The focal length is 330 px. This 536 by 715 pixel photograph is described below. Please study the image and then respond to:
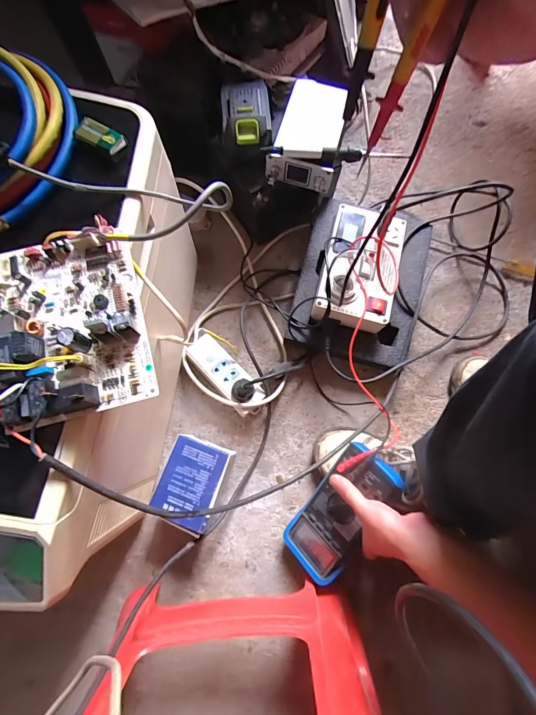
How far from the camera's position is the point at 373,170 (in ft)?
2.22

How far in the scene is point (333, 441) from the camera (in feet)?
1.77

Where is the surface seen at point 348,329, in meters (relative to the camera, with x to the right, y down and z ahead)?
(0.134, -0.047, 0.557)

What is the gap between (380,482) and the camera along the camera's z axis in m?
0.44

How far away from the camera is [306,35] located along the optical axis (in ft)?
1.82

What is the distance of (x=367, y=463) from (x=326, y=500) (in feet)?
0.30

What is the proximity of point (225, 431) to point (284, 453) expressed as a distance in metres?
0.11

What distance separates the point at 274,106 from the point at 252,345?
1.341 ft

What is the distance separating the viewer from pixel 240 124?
49.3 cm

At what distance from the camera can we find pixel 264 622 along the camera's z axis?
39.2cm

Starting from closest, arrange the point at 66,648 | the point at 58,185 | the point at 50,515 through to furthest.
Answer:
the point at 50,515 → the point at 58,185 → the point at 66,648

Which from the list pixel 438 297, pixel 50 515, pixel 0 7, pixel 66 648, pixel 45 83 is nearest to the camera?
pixel 50 515

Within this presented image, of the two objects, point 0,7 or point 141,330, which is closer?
point 141,330

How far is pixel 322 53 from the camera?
591mm

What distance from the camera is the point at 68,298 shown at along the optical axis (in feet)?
0.99

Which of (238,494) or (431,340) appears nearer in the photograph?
(238,494)

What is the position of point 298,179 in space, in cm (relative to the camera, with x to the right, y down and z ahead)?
(4.8, -28.3, 53.0)

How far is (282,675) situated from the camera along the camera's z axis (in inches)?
19.63

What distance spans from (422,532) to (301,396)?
0.28 metres

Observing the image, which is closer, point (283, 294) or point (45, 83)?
point (45, 83)

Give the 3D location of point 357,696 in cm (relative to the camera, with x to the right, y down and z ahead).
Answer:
(8.4, 31.6, 31.0)

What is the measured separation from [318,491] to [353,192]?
1.903 feet

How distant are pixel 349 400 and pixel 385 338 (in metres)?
0.12
